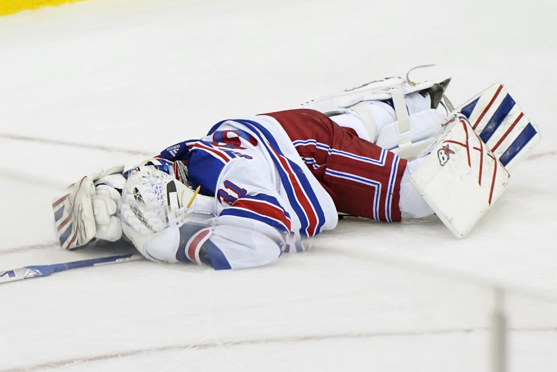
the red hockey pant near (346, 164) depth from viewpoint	4.22m.
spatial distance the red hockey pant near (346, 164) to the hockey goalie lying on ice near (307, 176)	0.17m.
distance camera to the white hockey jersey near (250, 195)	3.97m.
